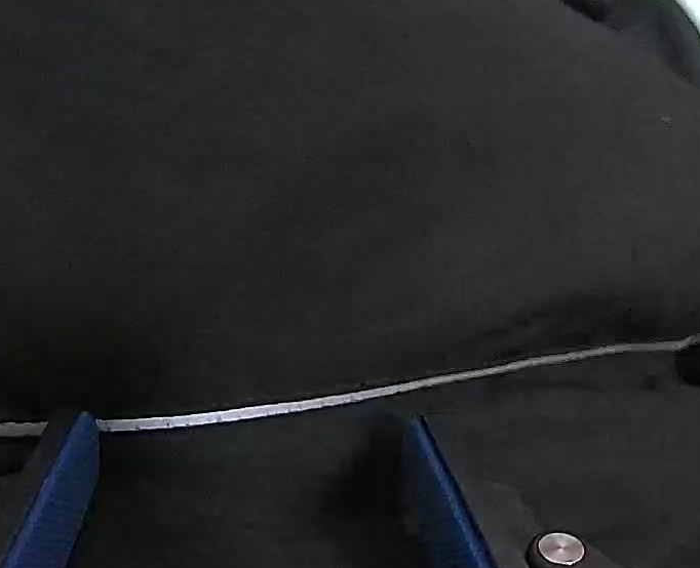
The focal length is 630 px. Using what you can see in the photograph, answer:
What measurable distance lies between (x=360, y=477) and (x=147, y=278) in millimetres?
57

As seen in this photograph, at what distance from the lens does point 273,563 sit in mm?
107

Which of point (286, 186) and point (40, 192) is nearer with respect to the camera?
point (40, 192)

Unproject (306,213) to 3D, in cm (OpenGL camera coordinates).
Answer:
(-0.8, 1.4, -12.2)

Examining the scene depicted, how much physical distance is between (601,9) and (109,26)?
0.807 ft

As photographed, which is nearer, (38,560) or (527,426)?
(38,560)

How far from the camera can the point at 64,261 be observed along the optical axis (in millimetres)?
101

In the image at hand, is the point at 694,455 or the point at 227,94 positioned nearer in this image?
the point at 227,94

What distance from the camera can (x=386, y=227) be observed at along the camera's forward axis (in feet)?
0.43

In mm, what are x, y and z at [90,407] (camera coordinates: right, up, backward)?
(-47, -23, -108)

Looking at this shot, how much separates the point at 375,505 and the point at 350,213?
0.193ft

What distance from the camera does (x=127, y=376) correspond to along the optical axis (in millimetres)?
110

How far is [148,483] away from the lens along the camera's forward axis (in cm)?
10.6

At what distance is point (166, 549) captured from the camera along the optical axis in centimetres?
10.1

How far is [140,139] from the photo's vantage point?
4.23 inches

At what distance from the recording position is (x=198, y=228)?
112 mm

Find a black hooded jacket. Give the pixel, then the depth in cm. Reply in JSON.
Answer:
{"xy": [115, 90], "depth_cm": 10.5}
